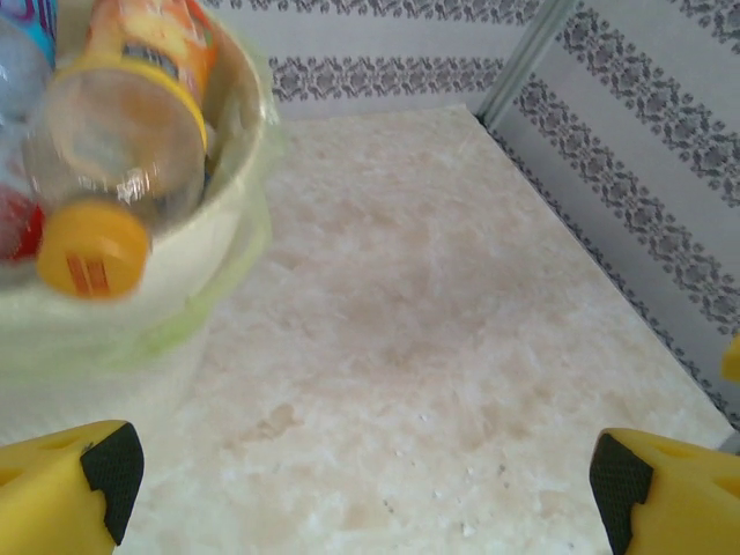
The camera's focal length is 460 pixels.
Seen from the wrist camera, the bin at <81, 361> is offset from the fingertips by 0.12 metres to the left.
In the wrist camera view, aligning the jaws with the bottle at <117, 143> takes a move of 0.09 metres to the left and 0.04 metres up.
Looking down the gripper's axis, the fingertips are behind the bottle at <117, 143> by 0.11 metres.
